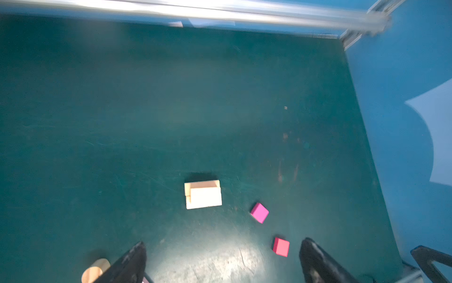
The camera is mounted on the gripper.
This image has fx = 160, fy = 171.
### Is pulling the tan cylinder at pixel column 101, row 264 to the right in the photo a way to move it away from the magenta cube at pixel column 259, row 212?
no

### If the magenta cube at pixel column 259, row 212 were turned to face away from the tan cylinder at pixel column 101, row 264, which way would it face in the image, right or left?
right

